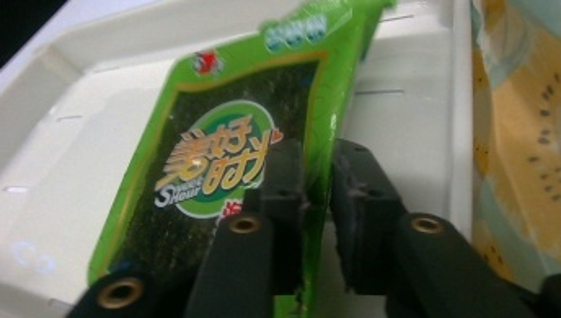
Operator: Q: distance between the surface at column 284, row 119 and the surface at column 90, row 119? Roughly is fine.
Robot: 19 centimeters
Operator: Depth reading at the surface at column 90, row 119? Roughly is fine.
Robot: 26 centimeters
Operator: does the surface at column 162, row 43 exceed 63 centimeters in distance from the camera
Robot: no
Operator: So how far away from us is the surface at column 284, row 119 in this picture? Roughly is fine.
Robot: 13 centimeters
Operator: Please report how much more distance separates the camera from the surface at column 369, row 128 than from the surface at column 237, row 281. Roughly is fine.
Robot: 10 centimeters
Operator: Using depth, how far is the surface at column 25, row 87 from the surface at column 369, row 128? Roughly is fine.
Robot: 28 centimeters
Operator: How far from the camera would you say the surface at column 25, row 87 is? Roughly is fine.
Robot: 28 centimeters
Operator: If you stretched a string from the surface at column 162, row 43 straight to the surface at column 176, row 31, how long would it be? Roughly is fine.
Robot: 2 centimeters
